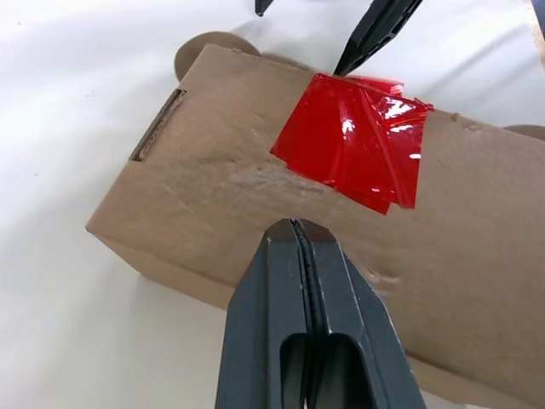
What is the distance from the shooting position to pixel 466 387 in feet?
0.299

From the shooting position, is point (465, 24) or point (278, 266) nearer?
point (278, 266)

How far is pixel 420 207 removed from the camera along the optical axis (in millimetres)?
107

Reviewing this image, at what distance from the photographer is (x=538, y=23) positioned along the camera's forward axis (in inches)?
8.86

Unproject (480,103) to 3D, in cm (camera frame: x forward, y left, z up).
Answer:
(19.7, -12.5, 6.1)

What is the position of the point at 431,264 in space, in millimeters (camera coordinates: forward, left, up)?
(98, -47, -18)

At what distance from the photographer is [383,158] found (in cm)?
11.5

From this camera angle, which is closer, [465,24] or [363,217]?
[363,217]

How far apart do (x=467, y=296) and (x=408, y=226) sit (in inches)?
1.00

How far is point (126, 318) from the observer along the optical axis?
0.140m

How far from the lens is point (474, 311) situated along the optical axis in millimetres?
92

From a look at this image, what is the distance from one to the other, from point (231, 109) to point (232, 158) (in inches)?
0.89

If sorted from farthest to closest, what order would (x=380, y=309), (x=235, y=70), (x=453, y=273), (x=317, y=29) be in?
(x=317, y=29) → (x=235, y=70) → (x=453, y=273) → (x=380, y=309)

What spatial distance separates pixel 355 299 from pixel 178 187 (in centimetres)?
6.9

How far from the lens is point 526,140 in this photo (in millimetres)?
119

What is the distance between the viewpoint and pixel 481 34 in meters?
0.221

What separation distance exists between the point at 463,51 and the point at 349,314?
0.223m

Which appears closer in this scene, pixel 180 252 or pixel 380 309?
pixel 380 309

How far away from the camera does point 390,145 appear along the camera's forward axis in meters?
0.117

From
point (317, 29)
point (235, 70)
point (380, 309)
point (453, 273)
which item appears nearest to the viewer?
point (380, 309)

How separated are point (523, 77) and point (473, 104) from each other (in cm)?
4.3

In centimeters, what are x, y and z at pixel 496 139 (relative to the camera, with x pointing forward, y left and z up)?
(11.9, -8.1, 2.4)

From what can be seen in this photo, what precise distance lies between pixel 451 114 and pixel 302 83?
57mm
